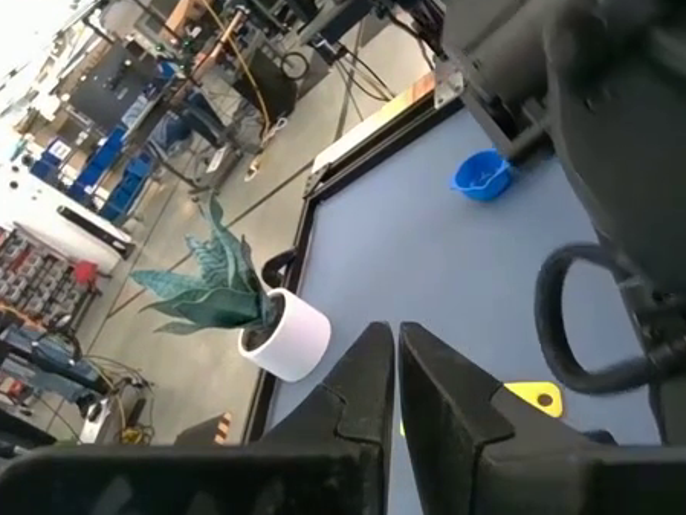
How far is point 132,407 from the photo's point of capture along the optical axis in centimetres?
357.9

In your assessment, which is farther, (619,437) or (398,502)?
(398,502)

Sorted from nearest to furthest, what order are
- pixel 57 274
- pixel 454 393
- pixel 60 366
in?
pixel 454 393 < pixel 60 366 < pixel 57 274

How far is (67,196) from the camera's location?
5519 mm

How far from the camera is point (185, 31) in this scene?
16.183 feet

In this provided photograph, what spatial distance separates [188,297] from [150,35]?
5337 millimetres

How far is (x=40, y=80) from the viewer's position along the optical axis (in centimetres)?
511.7

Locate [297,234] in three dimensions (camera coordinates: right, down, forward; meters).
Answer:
(-0.079, -0.040, 0.858)

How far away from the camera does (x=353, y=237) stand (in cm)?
74.6

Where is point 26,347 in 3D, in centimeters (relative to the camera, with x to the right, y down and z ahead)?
(-222.6, 63.5, 348.1)

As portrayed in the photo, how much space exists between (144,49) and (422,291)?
5255mm

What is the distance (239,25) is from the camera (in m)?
4.998

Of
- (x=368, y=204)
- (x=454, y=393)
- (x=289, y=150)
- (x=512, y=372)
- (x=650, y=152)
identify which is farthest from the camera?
(x=289, y=150)

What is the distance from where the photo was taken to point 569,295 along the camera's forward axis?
1.357ft

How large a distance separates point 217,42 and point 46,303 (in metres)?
3.410

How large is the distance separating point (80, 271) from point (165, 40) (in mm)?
2838

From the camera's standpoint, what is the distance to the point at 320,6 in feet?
3.845

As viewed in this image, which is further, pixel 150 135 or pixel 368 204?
pixel 150 135

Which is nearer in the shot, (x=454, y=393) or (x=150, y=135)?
(x=454, y=393)

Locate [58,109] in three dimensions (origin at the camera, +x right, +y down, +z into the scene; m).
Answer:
(-2.994, -1.562, 5.207)

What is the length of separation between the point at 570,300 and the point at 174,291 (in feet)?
1.288

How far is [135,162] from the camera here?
5.539 meters

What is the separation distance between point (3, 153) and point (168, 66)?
203.9cm
